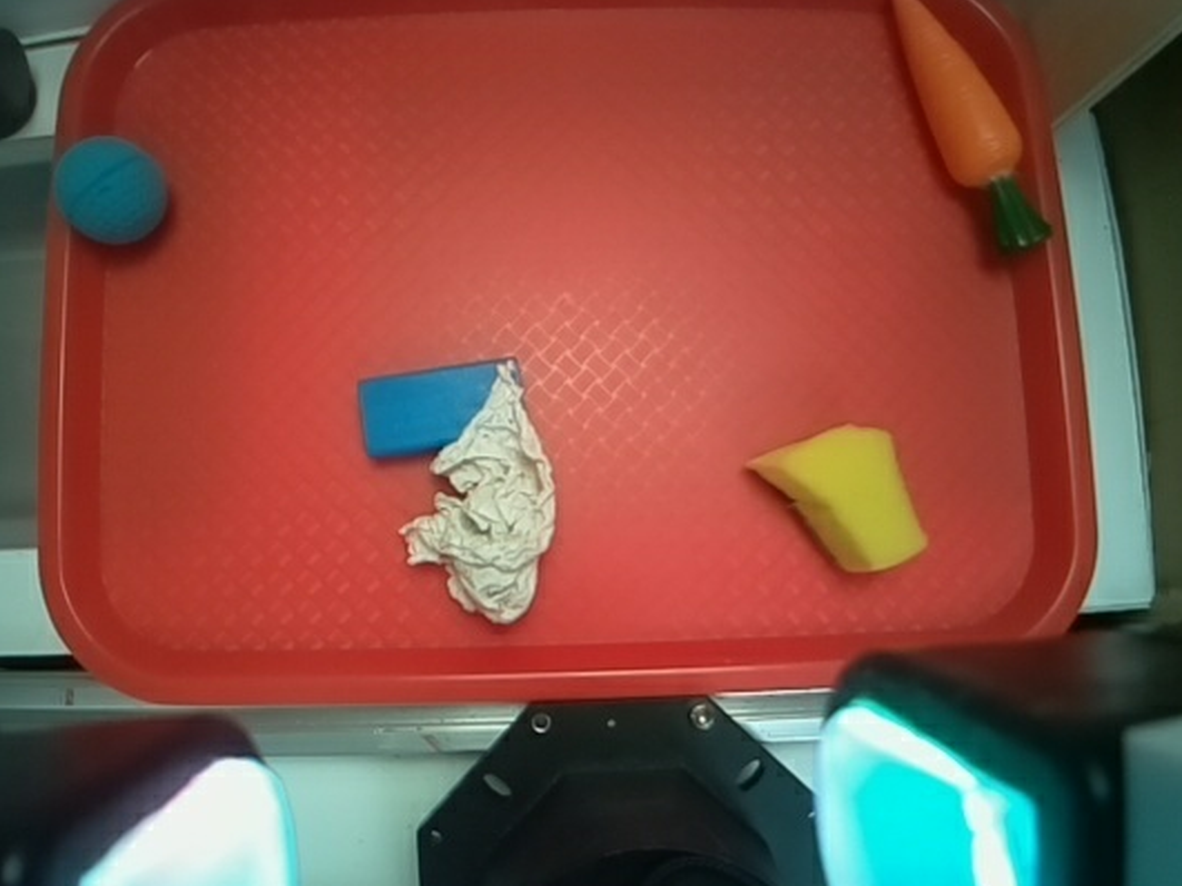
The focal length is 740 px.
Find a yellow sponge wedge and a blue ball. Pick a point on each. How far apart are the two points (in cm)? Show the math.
Yellow sponge wedge: pixel (851, 497), depth ≈ 26.8 cm
Blue ball: pixel (110, 190), depth ≈ 26.0 cm
Gap in the image plane ≈ 29.6 cm
Depth gap = 26.8 − 26.0 = 0.8 cm
Straight-line distance = √(gap in the image plane² + depth gap²) = √(29.6² + 0.8²) = 29.6 cm
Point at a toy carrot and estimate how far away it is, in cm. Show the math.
Pixel: (962, 107)
Opposite edges: (932, 135), (999, 101)
Size in pixels = √((999 − 932)² + (135 − 101)²) = 75 px
Actual size ≈ 2.9 cm
Distance from the camera = focal length × actual size ÷ size in pixels = 740 × 2.9 ÷ 75 = 28.6 cm
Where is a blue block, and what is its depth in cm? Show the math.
Pixel: (430, 408)
Opposite edges: (361, 421), (482, 404)
Size in pixels = √((482 − 361)² + (421 − 404)²) = 122 px
Actual size ≈ 4.6 cm
Distance from the camera = focal length × actual size ÷ size in pixels = 740 × 4.6 ÷ 122 = 27.9 cm
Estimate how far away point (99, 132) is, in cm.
28.4
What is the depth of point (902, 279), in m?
0.290
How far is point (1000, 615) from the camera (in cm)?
28.0
